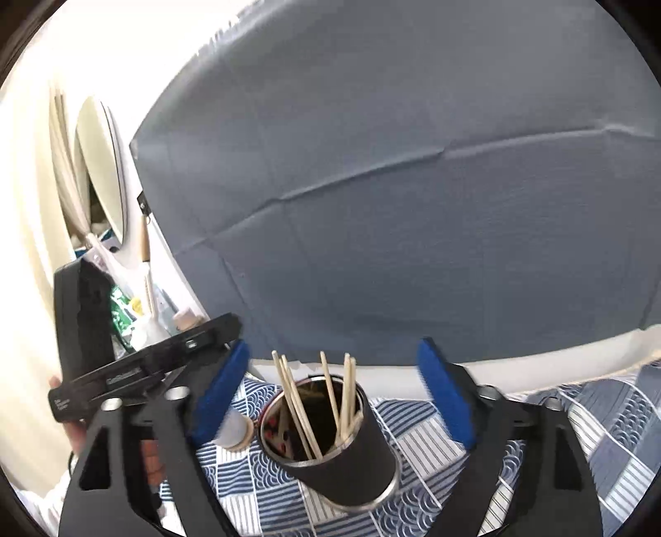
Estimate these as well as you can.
How far away does pixel (x=320, y=418) sit from the point where this was shot (millimetres)?
243 mm.
Report the depth difference of pixel (x=161, y=111) with respect to pixel (x=353, y=165). Report lengths in millimetres.
64 mm.
Estimate the distance between the camera and pixel (x=433, y=98). Report lengths in millimetres.
188 mm.
